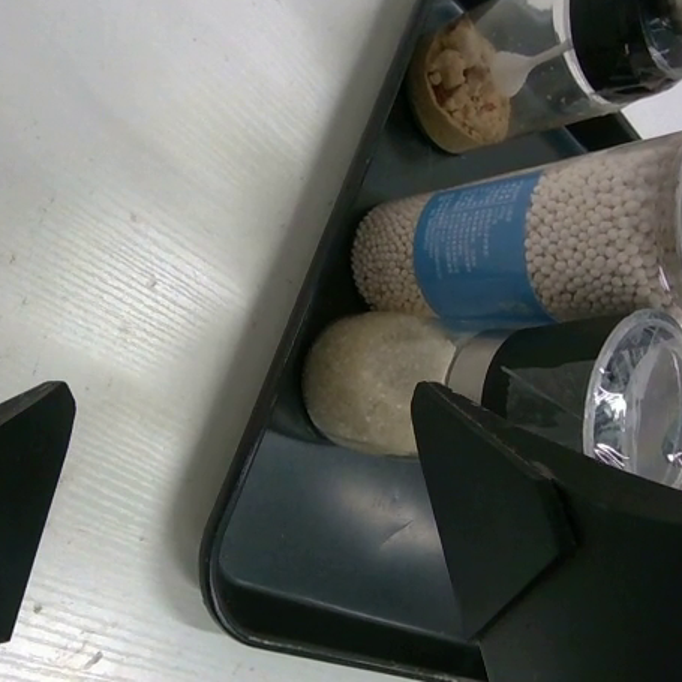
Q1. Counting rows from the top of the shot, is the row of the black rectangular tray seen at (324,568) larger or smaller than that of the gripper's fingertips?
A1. The row number is larger for the black rectangular tray seen at (324,568).

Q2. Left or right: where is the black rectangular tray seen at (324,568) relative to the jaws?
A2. It's right for the black rectangular tray.

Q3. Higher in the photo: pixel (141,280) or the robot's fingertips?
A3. In the photo, pixel (141,280) appears higher than the robot's fingertips.

